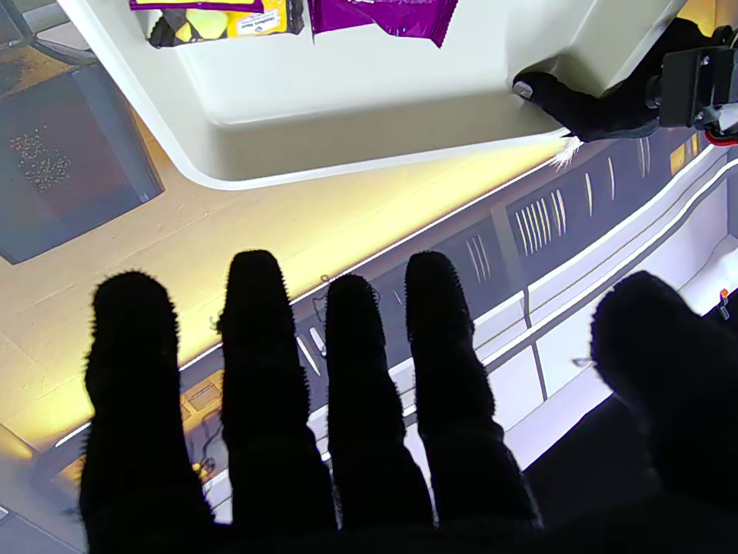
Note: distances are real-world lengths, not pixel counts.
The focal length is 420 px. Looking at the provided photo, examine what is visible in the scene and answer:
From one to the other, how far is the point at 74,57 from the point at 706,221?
1.300 m

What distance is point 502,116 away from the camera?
343 millimetres

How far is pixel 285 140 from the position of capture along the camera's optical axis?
307mm

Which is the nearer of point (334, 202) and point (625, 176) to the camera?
point (334, 202)

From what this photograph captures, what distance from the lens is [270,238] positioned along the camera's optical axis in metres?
0.555

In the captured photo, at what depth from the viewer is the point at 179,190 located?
48.5 cm

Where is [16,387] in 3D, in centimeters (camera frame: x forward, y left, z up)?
(47.4, 39.7, -12.4)

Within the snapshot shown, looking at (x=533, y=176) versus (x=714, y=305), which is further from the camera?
(x=714, y=305)

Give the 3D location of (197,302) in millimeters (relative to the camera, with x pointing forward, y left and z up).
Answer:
(535, 217, -32)

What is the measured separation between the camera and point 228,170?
0.292m

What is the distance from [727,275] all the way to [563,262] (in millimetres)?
728

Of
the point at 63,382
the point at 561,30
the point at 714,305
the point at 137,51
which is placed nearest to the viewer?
the point at 137,51

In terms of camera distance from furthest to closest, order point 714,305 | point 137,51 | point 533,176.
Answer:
point 714,305
point 533,176
point 137,51

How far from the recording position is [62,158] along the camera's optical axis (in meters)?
0.426

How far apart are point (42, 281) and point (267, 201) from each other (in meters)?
0.257

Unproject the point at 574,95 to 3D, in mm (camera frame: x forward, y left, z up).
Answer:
(320, -159, 140)

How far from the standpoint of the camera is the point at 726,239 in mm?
1136

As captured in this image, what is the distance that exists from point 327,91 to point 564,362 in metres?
0.791

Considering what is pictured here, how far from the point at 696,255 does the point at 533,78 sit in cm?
102.0

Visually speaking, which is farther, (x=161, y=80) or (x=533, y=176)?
(x=533, y=176)

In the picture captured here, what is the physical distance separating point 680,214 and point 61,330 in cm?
119.1

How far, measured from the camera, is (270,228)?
21.64 inches

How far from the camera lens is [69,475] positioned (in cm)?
53.5
